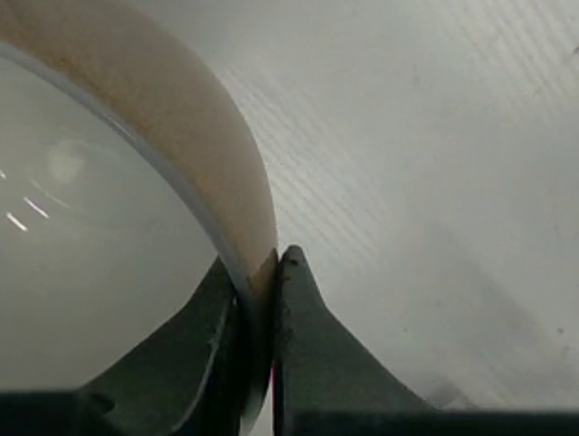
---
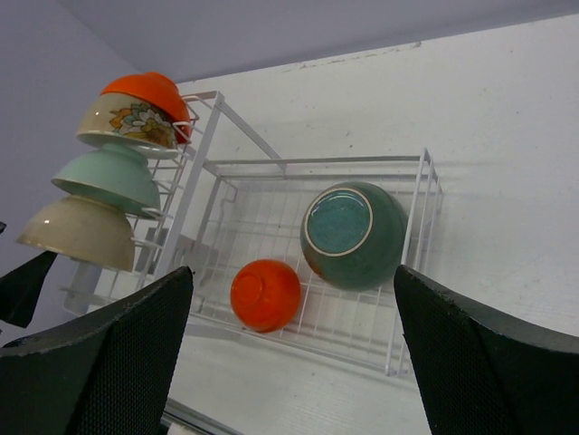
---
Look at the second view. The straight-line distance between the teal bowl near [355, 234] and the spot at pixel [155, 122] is 27.2 centimetres.
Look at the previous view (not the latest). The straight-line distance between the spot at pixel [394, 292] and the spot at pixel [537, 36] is 11.3 centimetres.
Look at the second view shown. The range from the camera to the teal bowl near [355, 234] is 43.8 centimetres.
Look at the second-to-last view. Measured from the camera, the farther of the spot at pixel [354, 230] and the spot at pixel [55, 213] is the spot at pixel [354, 230].
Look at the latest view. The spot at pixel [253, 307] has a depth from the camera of 49.9 centimetres.
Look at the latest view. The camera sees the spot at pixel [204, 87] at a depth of 89.0 centimetres.
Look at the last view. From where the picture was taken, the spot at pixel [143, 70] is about 93.7 centimetres away.
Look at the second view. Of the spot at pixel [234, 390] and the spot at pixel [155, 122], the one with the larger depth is the spot at pixel [234, 390].
